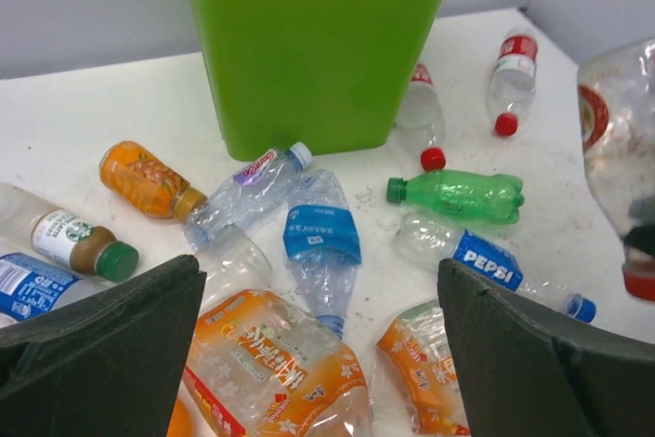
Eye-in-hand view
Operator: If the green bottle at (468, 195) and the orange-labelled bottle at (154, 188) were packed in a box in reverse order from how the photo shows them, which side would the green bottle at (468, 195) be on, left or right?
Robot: left
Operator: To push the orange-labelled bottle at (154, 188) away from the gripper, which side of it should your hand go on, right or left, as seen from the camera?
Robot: right
